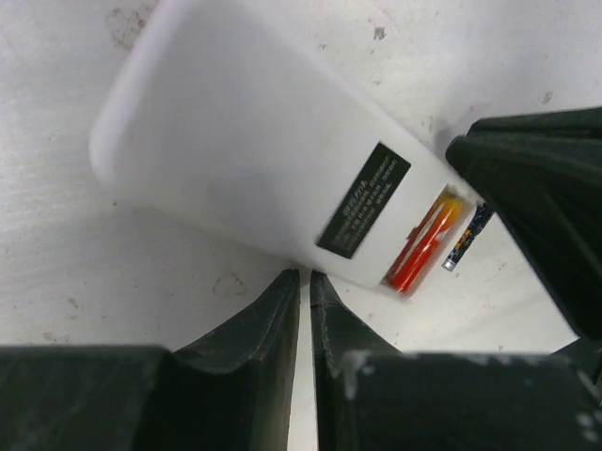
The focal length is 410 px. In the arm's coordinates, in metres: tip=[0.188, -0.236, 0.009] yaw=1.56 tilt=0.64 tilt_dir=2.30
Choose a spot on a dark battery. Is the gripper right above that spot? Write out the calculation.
Dark battery: at (466, 237)
Going straight down, the gripper lands at: (298, 271)
Error right in the image ≈ 0.076 m
Error up in the image ≈ -0.001 m
Image right, in the arm's axes = (cos(yaw), sin(yaw)) = (cos(1.56), sin(1.56)) = (0.011, 1.000)
Image up, in the arm's axes = (-sin(yaw), cos(yaw)) = (-1.000, 0.011)
Move = error right × image right + error up × image up = 0.076 × (0.011, 1.000) + (-0.001) × (-1.000, 0.011) = (0.002, 0.076) m
Goal = tip + move = (0.188, -0.236) + (0.002, 0.076) = (0.190, -0.160) m
Length of the move = √(0.002² + 0.076²) = 0.076 m
Lined up (within 0.02 m)? 0.076 ≥ 0.02, so no
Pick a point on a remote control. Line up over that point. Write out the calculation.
Remote control: at (230, 140)
Going straight down, the gripper lands at: (298, 271)
Error right in the image ≈ -0.027 m
Error up in the image ≈ 0.057 m
Image right, in the arm's axes = (cos(yaw), sin(yaw)) = (cos(1.56), sin(1.56)) = (0.011, 1.000)
Image up, in the arm's axes = (-sin(yaw), cos(yaw)) = (-1.000, 0.011)
Move = error right × image right + error up × image up = -0.027 × (0.011, 1.000) + 0.057 × (-1.000, 0.011) = (-0.057, -0.026) m
Goal = tip + move = (0.188, -0.236) + (-0.057, -0.026) = (0.131, -0.262) m
Length of the move = √((-0.057)² + (-0.026)²) = 0.063 m
Lined up before moving (within 0.02 m)? 0.063 ≥ 0.02, so no
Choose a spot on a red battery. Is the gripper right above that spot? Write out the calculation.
Red battery: at (424, 242)
Going straight down, the gripper lands at: (298, 271)
Error right in the image ≈ 0.045 m
Error up in the image ≈ 0.007 m
Image right, in the arm's axes = (cos(yaw), sin(yaw)) = (cos(1.56), sin(1.56)) = (0.011, 1.000)
Image up, in the arm's axes = (-sin(yaw), cos(yaw)) = (-1.000, 0.011)
Move = error right × image right + error up × image up = 0.045 × (0.011, 1.000) + 0.007 × (-1.000, 0.011) = (-0.007, 0.045) m
Goal = tip + move = (0.188, -0.236) + (-0.007, 0.045) = (0.181, -0.191) m
Length of the move = √((-0.007)² + 0.045²) = 0.046 m
Lined up (within 0.02 m)? 0.046 ≥ 0.02, so no
